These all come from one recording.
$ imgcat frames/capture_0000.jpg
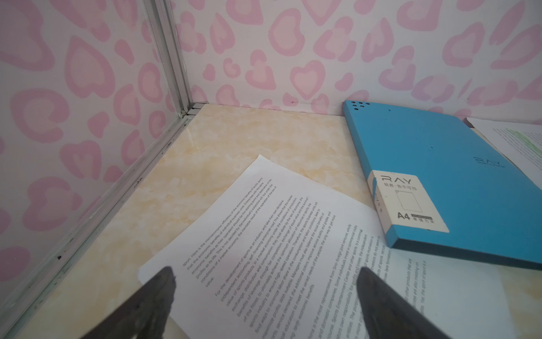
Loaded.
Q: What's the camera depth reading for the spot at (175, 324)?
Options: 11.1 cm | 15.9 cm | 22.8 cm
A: 15.9 cm
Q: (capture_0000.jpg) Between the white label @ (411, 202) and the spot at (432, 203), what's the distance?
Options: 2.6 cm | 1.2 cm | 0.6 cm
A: 2.6 cm
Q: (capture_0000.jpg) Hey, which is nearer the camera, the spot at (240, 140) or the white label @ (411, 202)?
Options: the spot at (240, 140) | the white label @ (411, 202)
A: the white label @ (411, 202)
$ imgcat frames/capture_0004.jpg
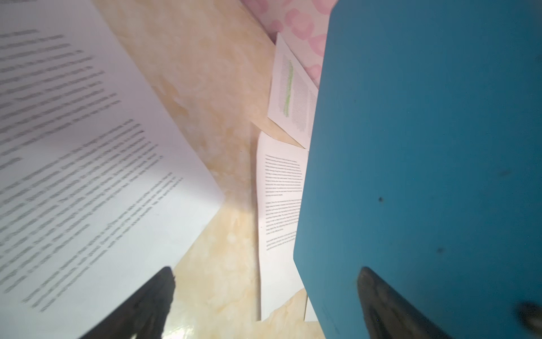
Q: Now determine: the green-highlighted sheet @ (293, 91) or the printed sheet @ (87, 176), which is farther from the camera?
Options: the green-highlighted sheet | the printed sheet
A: the green-highlighted sheet
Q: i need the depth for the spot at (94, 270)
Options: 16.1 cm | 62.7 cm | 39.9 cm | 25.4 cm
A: 16.1 cm
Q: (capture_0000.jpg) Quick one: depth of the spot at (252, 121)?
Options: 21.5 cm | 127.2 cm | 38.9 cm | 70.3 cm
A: 38.9 cm
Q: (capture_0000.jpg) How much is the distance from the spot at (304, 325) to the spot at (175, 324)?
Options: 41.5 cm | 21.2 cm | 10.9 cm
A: 10.9 cm
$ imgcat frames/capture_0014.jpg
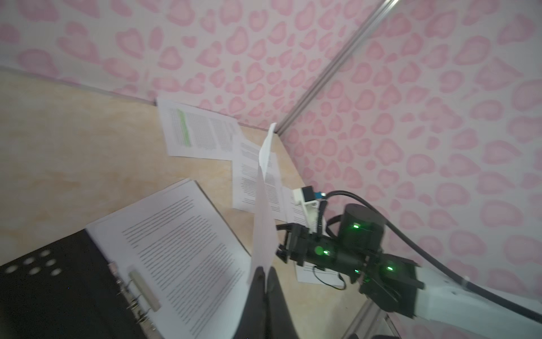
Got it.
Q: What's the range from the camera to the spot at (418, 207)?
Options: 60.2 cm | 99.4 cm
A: 60.2 cm
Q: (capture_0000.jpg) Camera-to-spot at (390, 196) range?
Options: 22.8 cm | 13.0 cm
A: 22.8 cm
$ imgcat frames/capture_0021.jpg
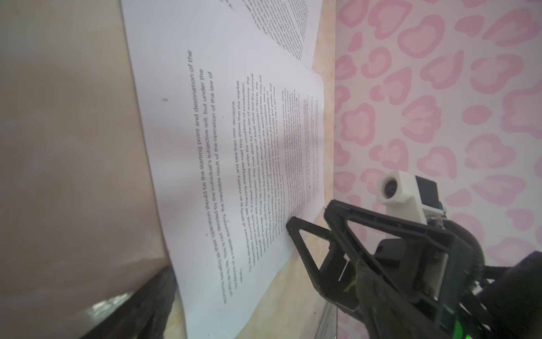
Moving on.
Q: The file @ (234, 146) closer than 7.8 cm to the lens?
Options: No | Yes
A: No
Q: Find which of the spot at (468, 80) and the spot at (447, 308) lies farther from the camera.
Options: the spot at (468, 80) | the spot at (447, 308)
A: the spot at (468, 80)
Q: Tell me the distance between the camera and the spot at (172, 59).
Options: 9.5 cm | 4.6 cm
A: 9.5 cm
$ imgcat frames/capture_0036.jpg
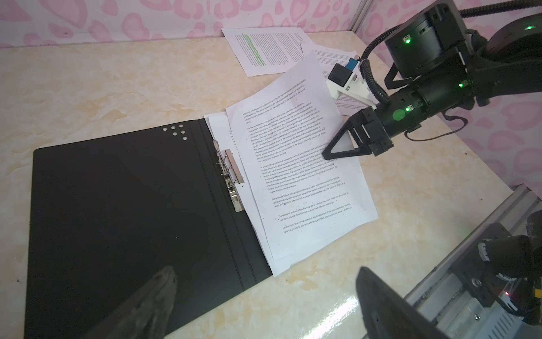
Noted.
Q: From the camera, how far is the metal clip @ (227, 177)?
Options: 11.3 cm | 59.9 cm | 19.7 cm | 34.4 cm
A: 34.4 cm
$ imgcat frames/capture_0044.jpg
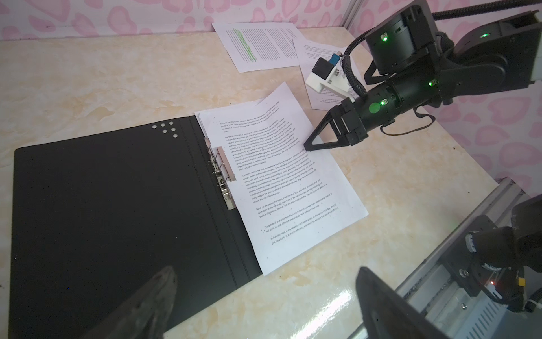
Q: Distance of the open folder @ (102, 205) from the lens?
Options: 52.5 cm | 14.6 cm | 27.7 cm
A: 27.7 cm
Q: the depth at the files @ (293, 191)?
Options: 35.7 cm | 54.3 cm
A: 35.7 cm
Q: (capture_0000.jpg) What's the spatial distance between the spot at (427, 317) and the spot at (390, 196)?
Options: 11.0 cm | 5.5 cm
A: 11.0 cm
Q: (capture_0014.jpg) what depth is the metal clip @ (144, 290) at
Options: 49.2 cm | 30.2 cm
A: 30.2 cm
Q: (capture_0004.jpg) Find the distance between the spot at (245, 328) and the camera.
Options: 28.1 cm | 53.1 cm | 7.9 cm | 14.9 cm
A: 28.1 cm
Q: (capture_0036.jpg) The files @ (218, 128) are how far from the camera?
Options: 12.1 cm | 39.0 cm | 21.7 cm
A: 39.0 cm
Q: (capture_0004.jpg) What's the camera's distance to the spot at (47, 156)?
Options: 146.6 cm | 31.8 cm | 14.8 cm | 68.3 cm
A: 14.8 cm
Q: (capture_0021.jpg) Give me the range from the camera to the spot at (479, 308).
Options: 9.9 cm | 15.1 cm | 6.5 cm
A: 15.1 cm
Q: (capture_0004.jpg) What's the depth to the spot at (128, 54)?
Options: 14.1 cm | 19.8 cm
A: 19.8 cm
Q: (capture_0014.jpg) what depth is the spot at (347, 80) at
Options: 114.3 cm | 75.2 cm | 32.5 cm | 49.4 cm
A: 75.2 cm
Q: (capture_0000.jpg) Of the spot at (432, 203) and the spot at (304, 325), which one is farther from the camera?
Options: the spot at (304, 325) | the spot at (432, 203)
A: the spot at (432, 203)
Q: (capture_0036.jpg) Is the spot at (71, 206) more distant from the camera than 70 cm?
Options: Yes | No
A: No
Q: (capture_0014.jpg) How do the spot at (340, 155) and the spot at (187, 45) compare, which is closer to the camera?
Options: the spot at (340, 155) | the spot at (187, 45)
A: the spot at (187, 45)
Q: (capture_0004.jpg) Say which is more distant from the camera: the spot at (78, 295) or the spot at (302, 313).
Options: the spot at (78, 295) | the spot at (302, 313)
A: the spot at (302, 313)
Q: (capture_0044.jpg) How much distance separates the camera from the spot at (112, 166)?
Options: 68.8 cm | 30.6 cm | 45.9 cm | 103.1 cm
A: 30.6 cm
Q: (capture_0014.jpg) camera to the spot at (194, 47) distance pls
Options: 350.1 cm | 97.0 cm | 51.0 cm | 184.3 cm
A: 51.0 cm
